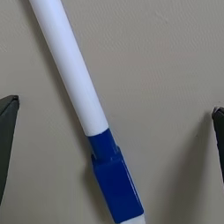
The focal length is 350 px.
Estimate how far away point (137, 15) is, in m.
0.14
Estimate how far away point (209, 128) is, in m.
0.15
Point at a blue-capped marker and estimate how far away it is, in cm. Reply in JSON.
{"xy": [71, 73], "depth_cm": 13.5}
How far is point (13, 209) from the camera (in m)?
0.16
